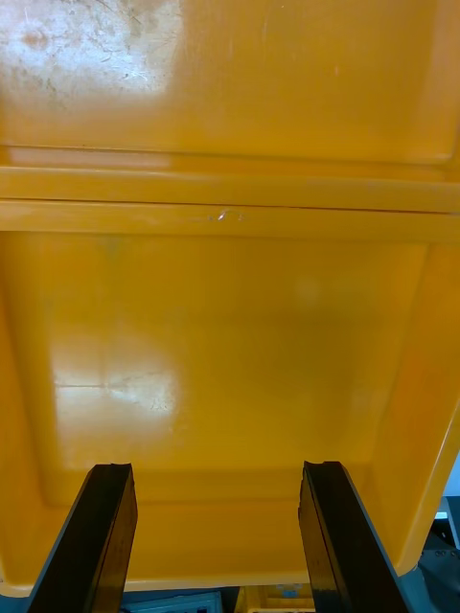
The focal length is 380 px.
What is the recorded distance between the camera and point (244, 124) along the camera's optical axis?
0.746 ft

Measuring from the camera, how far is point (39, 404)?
298 millimetres

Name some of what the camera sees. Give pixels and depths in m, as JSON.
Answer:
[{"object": "yellow plastic bin", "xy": [231, 335], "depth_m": 0.283}]

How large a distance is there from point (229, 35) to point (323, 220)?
11.9 cm

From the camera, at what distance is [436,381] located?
262 millimetres

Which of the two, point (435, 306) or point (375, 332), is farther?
point (375, 332)

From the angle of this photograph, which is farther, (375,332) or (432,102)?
(375,332)

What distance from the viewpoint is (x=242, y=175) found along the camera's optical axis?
178mm

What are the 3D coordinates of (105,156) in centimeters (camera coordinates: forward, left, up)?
(22.8, 7.0, 8.6)

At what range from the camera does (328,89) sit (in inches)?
8.76

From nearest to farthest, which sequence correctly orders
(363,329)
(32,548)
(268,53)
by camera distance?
(268,53)
(363,329)
(32,548)

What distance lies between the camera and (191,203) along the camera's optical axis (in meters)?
0.18

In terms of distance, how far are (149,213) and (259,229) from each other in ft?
0.18

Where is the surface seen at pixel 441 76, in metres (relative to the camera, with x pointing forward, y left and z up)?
(0.223, -0.132, 0.133)

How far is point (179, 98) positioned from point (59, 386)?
8.82 inches

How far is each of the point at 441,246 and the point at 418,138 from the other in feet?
0.24

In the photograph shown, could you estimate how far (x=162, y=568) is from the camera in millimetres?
302

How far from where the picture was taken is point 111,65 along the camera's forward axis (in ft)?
0.69
